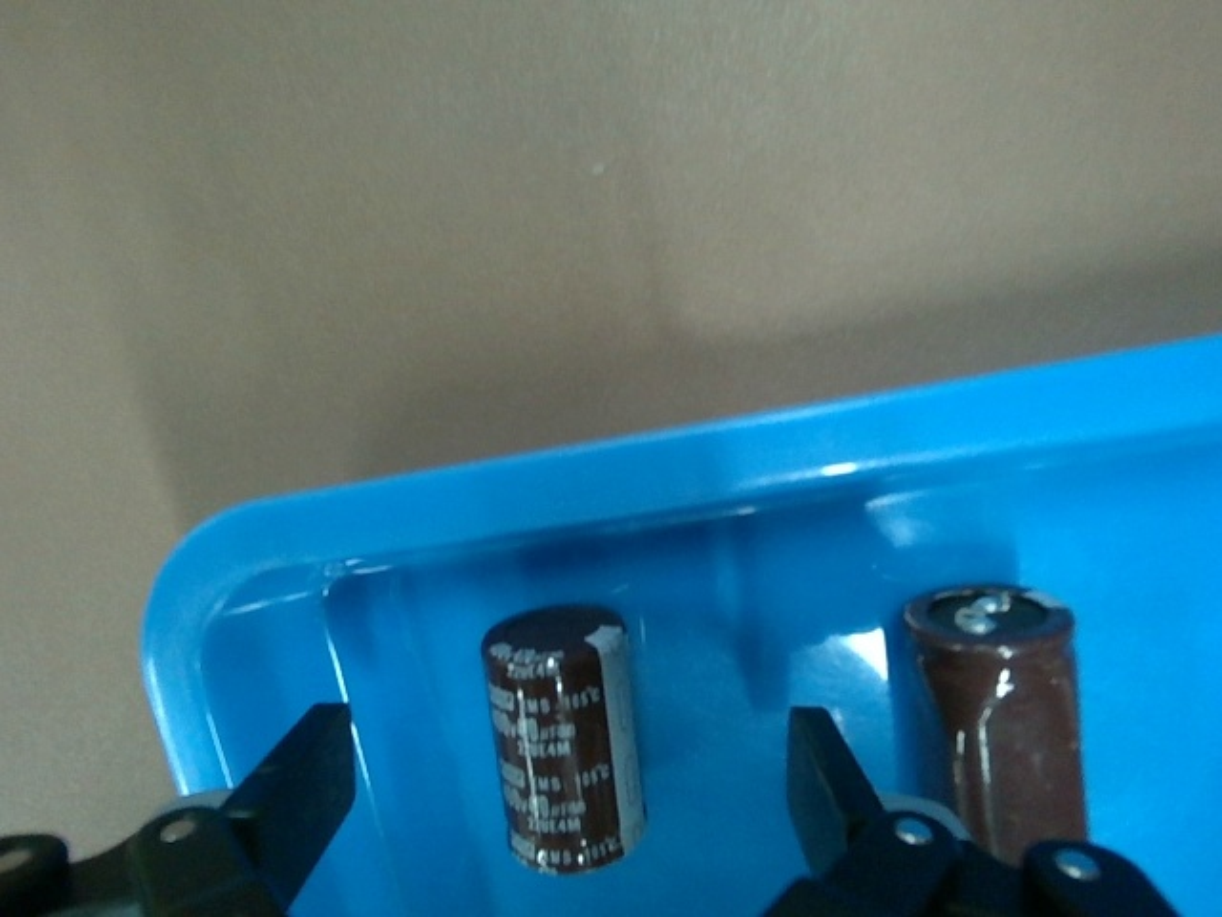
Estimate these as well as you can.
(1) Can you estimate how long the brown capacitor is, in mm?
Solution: Probably 52 millimetres.
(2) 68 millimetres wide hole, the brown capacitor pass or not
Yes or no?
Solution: Yes
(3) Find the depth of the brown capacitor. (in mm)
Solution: Looks like 141 millimetres.
